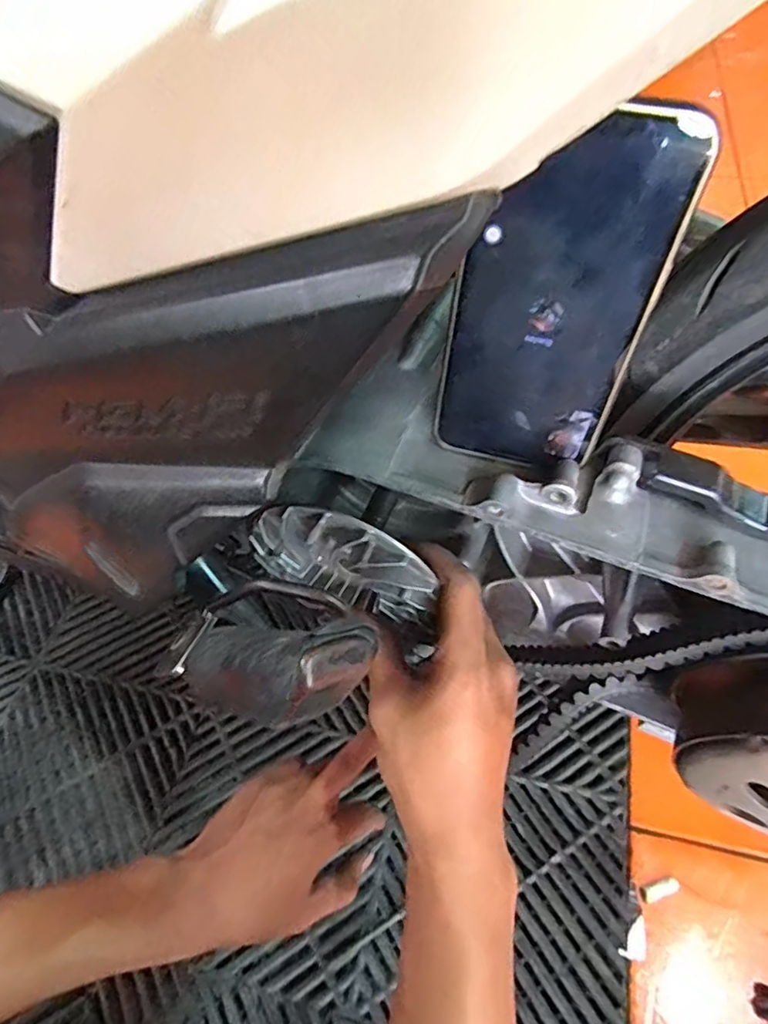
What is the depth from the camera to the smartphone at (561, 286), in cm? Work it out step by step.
Edges: (636, 105), (483, 455)
Actual span parallel to the image plane ≈ 15.0 cm
Apparent span = √((636 - 483)² + (455 - 105)²) = 382 px
Focal length ≈ 600 px
Distance = focal length × actual span / apparent span = 600 × 15.0 / 382 = 23.6 cm
